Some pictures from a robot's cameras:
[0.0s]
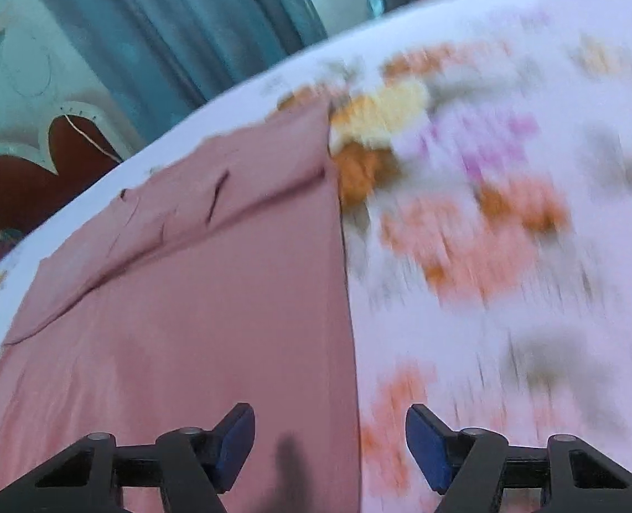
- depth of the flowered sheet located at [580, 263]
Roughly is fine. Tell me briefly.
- It's about 7 in away.
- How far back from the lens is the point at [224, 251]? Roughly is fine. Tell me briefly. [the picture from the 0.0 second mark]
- Maybe 14 in.
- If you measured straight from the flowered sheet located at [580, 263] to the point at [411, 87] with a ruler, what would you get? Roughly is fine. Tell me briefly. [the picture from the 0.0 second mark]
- Around 12 in, point to point.
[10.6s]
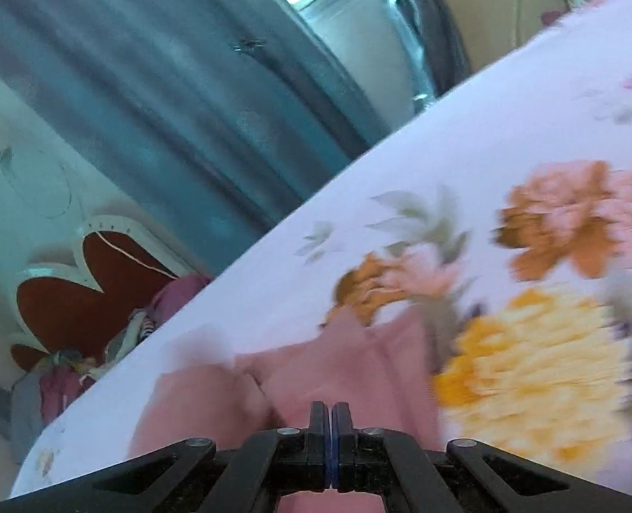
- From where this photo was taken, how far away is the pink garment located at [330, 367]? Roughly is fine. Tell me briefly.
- Depth: 11 in.
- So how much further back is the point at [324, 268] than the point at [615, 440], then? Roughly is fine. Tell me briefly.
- Roughly 10 in farther from the camera.
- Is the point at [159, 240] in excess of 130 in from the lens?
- No
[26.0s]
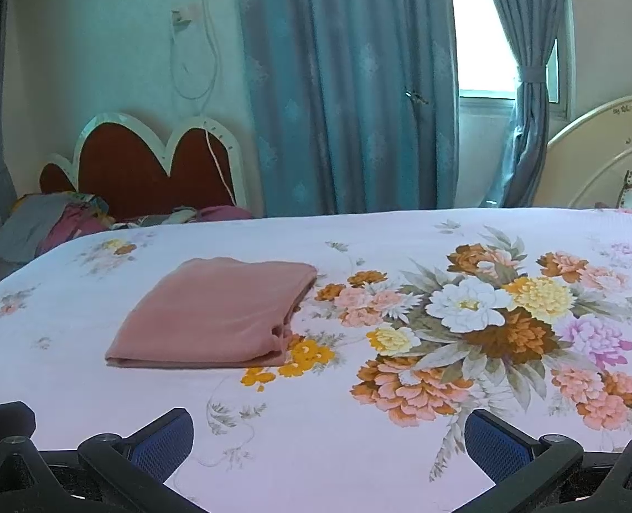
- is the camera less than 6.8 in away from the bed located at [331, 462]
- No
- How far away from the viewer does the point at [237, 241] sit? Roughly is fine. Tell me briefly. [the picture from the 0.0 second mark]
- It's about 14 in away.
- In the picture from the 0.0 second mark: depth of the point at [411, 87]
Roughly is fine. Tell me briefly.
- That's 17 in.
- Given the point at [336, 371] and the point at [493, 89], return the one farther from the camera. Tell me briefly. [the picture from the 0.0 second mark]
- The point at [493, 89], I'd say.
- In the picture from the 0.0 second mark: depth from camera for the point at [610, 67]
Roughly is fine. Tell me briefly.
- 12 in or so.
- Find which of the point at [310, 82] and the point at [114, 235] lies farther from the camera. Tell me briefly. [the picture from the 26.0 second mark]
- It would be the point at [310, 82].
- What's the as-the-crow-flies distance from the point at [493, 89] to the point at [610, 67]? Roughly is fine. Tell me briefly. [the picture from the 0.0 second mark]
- Best guess: 5 in.
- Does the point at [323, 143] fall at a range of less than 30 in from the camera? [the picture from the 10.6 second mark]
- No
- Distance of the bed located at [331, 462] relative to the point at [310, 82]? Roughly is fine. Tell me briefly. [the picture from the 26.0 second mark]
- Just about 61 in.
